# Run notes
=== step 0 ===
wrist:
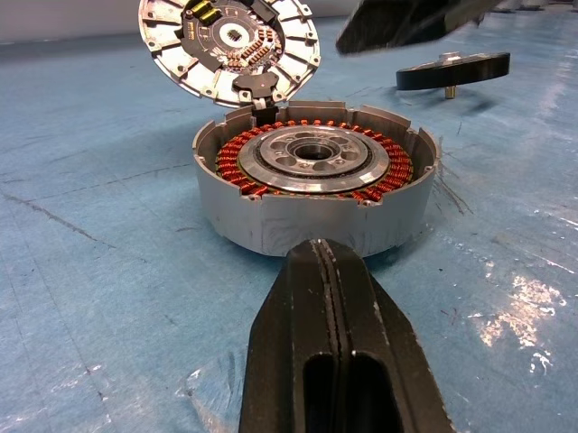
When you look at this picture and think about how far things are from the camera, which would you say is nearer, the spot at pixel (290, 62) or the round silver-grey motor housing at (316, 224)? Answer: the round silver-grey motor housing at (316, 224)
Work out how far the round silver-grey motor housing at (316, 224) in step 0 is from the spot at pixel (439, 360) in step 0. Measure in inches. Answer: 2.1 inches
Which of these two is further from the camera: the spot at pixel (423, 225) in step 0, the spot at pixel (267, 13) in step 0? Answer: the spot at pixel (267, 13) in step 0
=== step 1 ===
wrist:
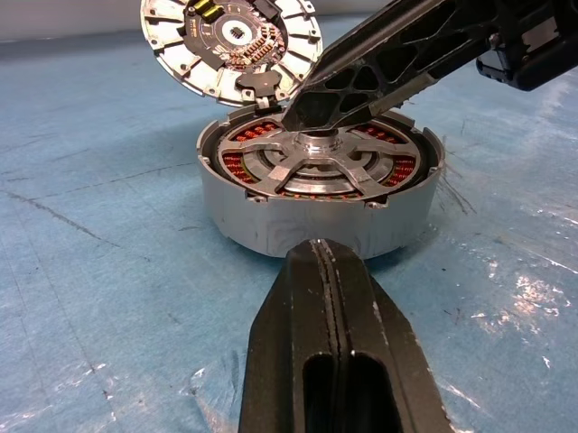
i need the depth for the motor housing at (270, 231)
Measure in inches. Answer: 4.6 inches
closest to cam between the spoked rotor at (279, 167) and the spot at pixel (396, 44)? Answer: the spot at pixel (396, 44)
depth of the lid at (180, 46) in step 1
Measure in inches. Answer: 6.9 inches
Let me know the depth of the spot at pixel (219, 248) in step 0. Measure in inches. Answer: 5.5 inches
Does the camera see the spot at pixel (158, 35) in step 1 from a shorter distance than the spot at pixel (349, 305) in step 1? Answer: no
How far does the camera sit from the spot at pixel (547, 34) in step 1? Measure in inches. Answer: 4.1 inches
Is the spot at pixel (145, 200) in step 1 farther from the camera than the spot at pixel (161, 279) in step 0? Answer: yes
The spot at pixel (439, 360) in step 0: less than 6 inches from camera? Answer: yes
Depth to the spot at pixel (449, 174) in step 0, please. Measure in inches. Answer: 7.5 inches
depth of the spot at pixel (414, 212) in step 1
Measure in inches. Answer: 4.7 inches
